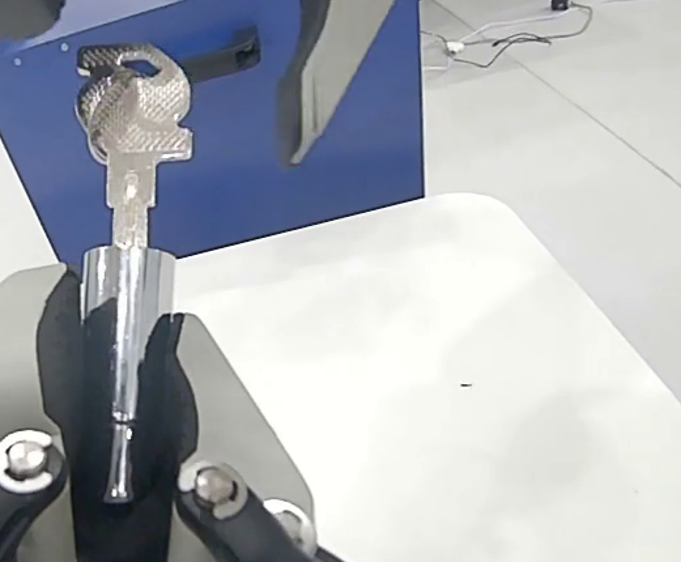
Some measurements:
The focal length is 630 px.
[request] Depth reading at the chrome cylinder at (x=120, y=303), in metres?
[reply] 0.116
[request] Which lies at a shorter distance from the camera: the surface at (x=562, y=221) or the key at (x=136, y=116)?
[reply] key at (x=136, y=116)
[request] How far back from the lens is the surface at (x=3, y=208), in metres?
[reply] 2.025
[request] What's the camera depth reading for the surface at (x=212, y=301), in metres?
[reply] 0.565
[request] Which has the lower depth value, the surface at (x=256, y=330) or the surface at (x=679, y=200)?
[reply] surface at (x=256, y=330)
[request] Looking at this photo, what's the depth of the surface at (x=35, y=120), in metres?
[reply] 0.578
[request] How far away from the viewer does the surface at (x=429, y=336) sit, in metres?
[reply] 0.507
